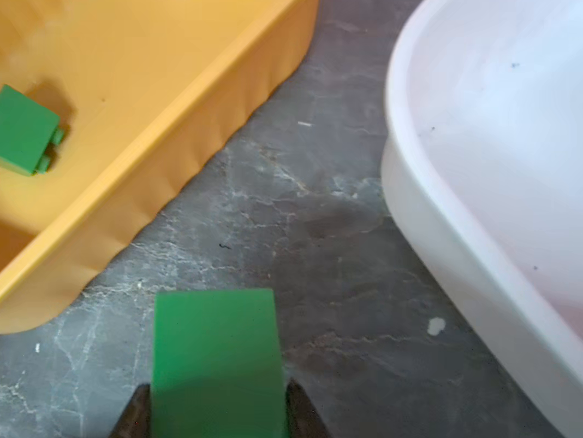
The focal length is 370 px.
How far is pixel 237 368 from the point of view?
8.9 centimetres

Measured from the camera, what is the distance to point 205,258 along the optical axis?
0.543ft

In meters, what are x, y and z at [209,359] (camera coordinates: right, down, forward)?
(-0.020, 0.032, 0.089)

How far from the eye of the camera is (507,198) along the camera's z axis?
170 mm

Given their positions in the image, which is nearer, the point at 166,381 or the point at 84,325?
the point at 166,381

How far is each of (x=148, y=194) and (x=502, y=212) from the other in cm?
14.2

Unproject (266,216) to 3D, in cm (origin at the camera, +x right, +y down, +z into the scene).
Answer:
(-1.3, -0.1, 17.2)

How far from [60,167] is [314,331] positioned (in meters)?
0.147

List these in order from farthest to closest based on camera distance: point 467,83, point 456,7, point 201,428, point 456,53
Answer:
1. point 467,83
2. point 456,53
3. point 456,7
4. point 201,428

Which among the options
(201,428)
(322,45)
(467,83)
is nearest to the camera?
(201,428)

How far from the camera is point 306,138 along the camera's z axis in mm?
183

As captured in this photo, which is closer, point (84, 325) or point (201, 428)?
point (201, 428)

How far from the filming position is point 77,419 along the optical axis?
0.146 m

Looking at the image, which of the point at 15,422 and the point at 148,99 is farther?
the point at 148,99

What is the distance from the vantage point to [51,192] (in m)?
0.169

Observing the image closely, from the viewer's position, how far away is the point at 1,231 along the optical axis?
0.535 feet

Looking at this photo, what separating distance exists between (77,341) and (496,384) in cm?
16.8

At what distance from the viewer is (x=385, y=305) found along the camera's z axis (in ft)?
0.527

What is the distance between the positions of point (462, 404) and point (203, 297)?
10.8 cm

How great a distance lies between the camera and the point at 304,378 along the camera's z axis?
0.499 ft

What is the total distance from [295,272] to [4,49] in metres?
0.207

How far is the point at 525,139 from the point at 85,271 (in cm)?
19.0

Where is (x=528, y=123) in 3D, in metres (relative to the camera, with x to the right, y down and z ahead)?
(0.096, -0.038, 0.178)
